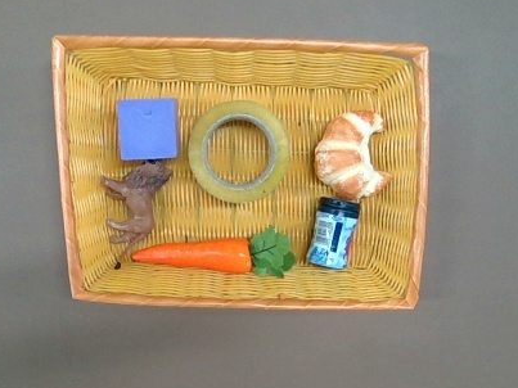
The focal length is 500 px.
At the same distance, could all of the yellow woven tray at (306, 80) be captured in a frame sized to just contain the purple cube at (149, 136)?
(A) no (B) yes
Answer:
(A)
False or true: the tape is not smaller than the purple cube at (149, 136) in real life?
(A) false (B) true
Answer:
(B)
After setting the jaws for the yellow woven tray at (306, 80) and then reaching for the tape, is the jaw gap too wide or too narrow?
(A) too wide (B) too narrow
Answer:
(A)
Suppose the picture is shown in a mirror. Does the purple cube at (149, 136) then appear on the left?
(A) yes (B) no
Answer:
(B)
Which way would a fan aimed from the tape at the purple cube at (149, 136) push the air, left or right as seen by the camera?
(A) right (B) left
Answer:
(B)
